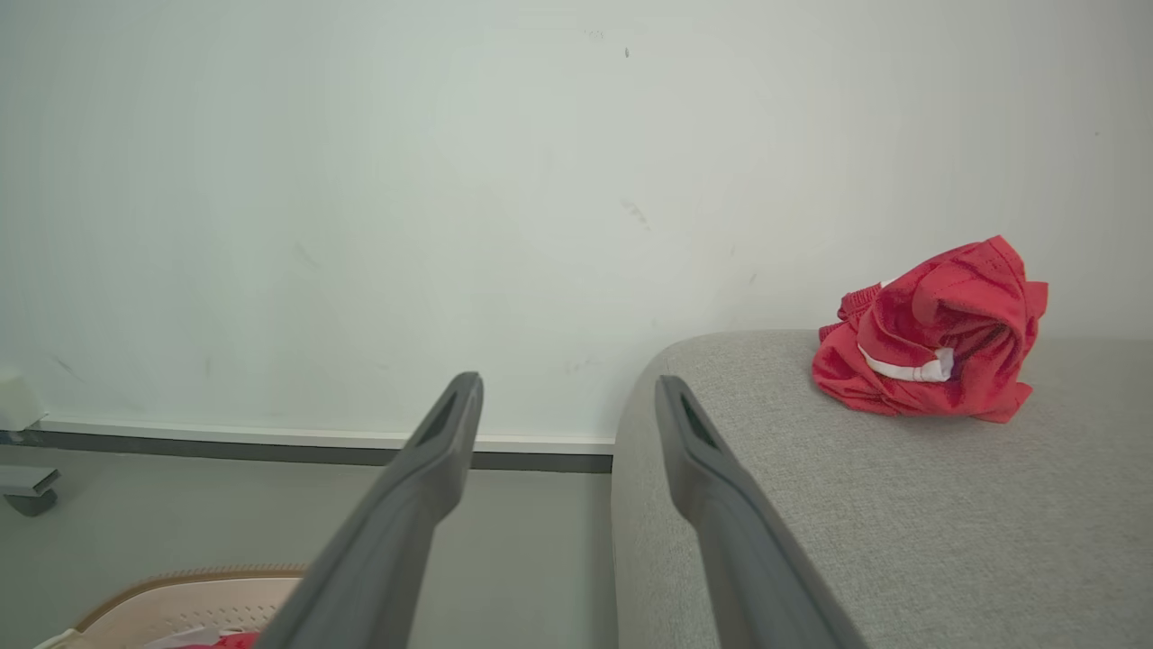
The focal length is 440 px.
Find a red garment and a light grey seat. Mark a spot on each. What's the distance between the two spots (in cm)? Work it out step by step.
Red garment: pixel (926, 348), depth ≈ 27.5 cm
Light grey seat: pixel (970, 524), depth ≈ 22.2 cm
Difference in the image plane ≈ 9.6 cm
Depth difference = 27.5 - 22.2 = 5.3 cm
Distance = sqrt(difference in the image plane^2 + depth difference^2) = sqrt(9.6^2 + 5.3^2) = 11.0 cm
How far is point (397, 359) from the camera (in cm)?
64.7
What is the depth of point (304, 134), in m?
0.50
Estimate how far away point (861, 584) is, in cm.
21.0
